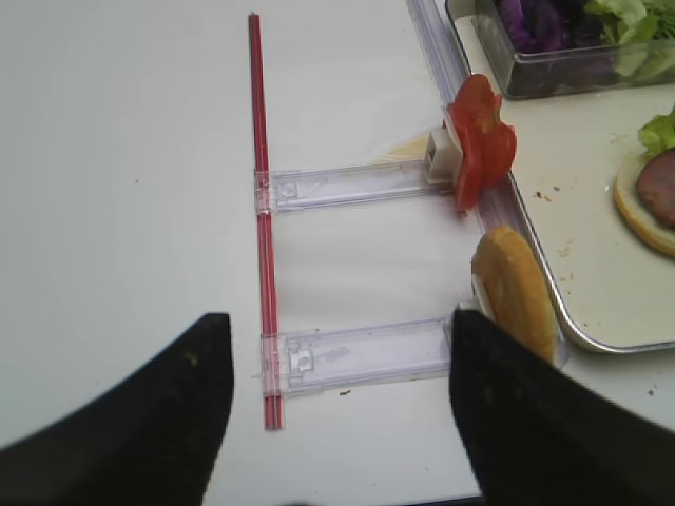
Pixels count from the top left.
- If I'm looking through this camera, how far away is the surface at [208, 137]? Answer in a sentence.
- The picture puts the surface at [208, 137] at a depth of 44.0cm.
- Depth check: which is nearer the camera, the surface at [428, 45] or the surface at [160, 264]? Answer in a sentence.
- Out of the surface at [428, 45] and the surface at [160, 264], closest to the camera is the surface at [160, 264].
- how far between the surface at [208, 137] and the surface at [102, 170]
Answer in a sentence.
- The 3D distance between the surface at [208, 137] and the surface at [102, 170] comes to 8.8cm.
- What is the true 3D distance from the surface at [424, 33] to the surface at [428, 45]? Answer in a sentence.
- The distance separating the surface at [424, 33] and the surface at [428, 45] is roughly 1.9cm.
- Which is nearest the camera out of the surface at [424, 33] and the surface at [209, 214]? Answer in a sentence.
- When the surface at [424, 33] and the surface at [209, 214] are compared by distance to the camera, the closer is the surface at [209, 214].
